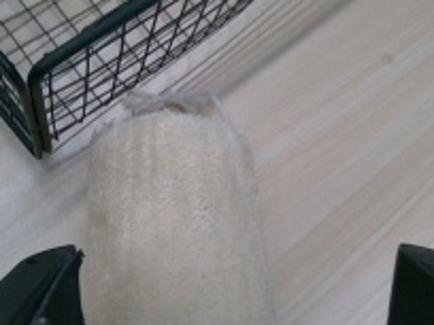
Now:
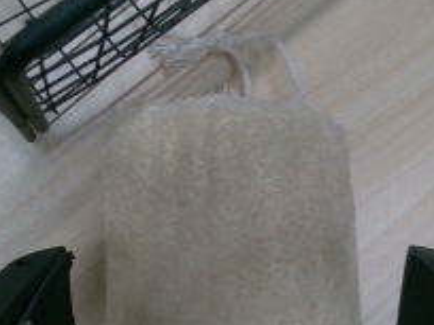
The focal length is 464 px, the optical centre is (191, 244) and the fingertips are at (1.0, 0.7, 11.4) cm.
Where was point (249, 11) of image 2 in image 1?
[195, 78]
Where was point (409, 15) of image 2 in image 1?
[311, 81]
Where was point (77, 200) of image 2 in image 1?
[70, 206]
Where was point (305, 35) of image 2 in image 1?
[235, 94]
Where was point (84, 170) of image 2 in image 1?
[76, 184]
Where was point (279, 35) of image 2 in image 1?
[217, 94]
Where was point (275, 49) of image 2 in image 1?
[213, 103]
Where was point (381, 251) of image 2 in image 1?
[306, 249]
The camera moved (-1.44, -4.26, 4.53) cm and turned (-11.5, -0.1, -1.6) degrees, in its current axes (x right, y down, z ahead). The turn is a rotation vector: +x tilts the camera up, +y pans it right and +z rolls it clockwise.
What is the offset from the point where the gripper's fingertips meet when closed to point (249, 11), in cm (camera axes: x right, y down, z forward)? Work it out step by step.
Same point in image 1: (195, 78)
Lens distortion: small
Without the rotation = (195, 78) rotated by (11.5, 0.1, 1.6) degrees = (203, -37)
Parallax in y = -37 - 11 = -48 px
Pixels from centre = -37 - 244 = -281 px
Depth = (focal length * move down - pixels from centre * move ahead) / parallax = (464 * (-4.26) - (-281) * 4.53) / (-48) = (-1976.64 - (-1272.93)) / (-48) = -703.71 / (-48) = 14.7 cm
Right of the camera = (x - centre x) * depth / focal length = (249 - 191) * 14.7 / 464 = 1.8 cm
Down from the camera = (y - centre y) * depth / focal length = (11 - 244) * 14.7 / 464 = -7.4 cm
Offset = (right, down, depth) - fingertips = (1.8, -7.4, 14.7) - (1.0, 0.7, 11.4) = (0.8, -8.1, 3.3) cm
Between the fingers? no
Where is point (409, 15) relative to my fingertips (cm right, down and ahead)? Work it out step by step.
Same point in image 1: (311, 81)
Lens distortion: small
Without the rotation = (311, 81) rotated by (11.5, 0.1, 1.6) degrees = (330, -29)
Parallax in x = 330 - 409 = -79 px
Pixels from centre = 330 - 191 = 139 px
Depth = (focal length * move right - pixels from centre * move ahead) / parallax = (464 * (-1.44) - 139 * 4.53) / (-79) = (-668.16 - 629.67) / (-79) = -1297.83 / (-79) = 16.4 cm
Right of the camera ~ 7.8 cm
Down from the camera ~ -8.2 cm
Offset = (right, down, depth) - fingertips = (7.8, -8.2, 16.4) - (1.0, 0.7, 11.4) = (6.8, -8.9, 5.0) cm
Between the fingers? no
